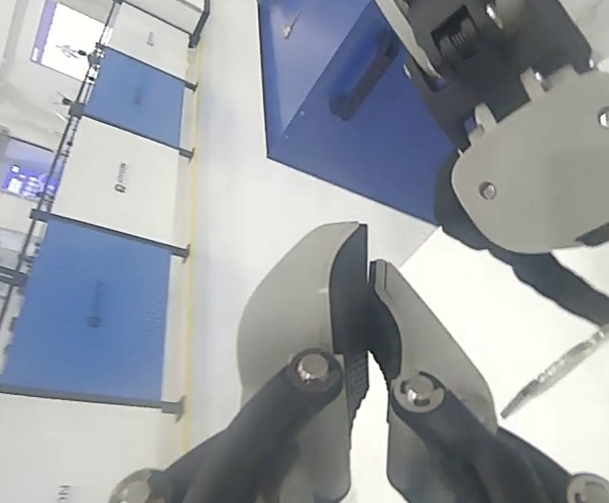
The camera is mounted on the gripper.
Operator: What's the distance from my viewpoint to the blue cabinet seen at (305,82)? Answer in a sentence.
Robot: From the viewpoint of this photo, the blue cabinet seen at (305,82) is 0.76 metres away.
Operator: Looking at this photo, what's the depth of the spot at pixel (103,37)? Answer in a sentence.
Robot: The spot at pixel (103,37) has a depth from the camera of 5.71 metres.
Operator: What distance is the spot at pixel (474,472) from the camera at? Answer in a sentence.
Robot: The camera depth at the spot at pixel (474,472) is 0.07 metres.
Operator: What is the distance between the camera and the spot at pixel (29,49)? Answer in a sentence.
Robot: The camera is separated from the spot at pixel (29,49) by 6.15 metres.
